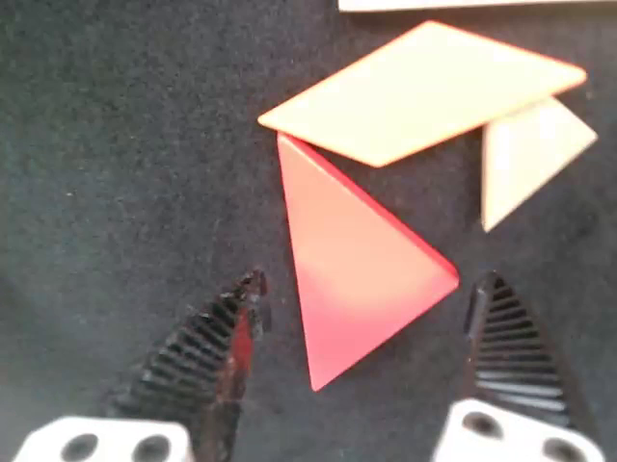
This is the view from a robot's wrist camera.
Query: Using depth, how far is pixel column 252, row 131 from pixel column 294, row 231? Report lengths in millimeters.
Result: It comes to 31 millimeters.
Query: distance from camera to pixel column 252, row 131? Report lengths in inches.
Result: 4.7 inches or so.
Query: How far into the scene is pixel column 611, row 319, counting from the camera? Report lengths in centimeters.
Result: That's 14.2 centimeters.
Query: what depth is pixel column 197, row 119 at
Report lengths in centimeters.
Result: About 12.0 centimeters.
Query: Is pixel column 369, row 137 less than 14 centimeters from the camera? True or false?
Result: true
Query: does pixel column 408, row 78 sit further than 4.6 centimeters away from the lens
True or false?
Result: true
